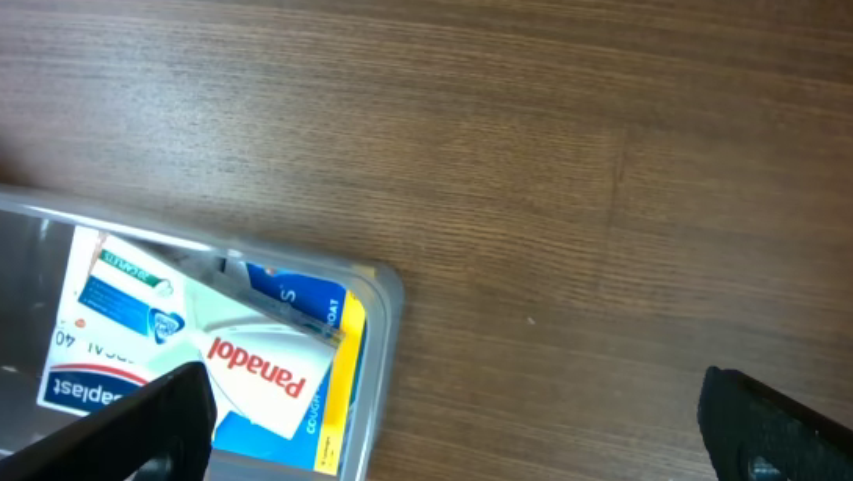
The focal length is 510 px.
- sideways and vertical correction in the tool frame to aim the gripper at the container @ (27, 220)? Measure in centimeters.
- left by 27.4 centimetres, down by 6.7 centimetres
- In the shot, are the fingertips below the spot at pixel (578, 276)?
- yes
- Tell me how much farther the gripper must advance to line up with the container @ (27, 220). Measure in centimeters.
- 20.4 centimetres
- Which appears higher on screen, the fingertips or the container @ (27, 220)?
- the container @ (27, 220)
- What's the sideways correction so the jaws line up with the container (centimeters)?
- left by 27.4 centimetres
